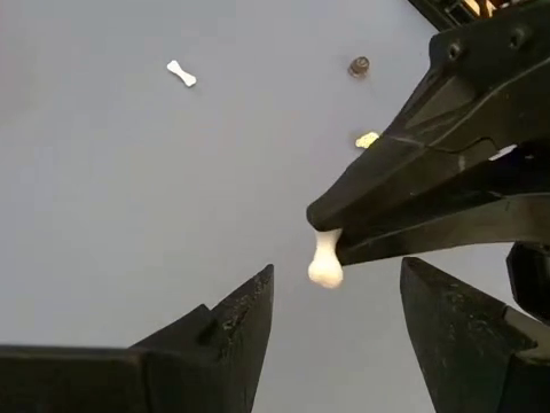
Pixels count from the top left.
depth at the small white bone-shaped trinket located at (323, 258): 3.9in.
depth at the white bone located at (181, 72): 12.2in.
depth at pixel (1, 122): 9.8in.
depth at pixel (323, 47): 15.2in.
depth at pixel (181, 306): 9.6in.
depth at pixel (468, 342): 2.7in.
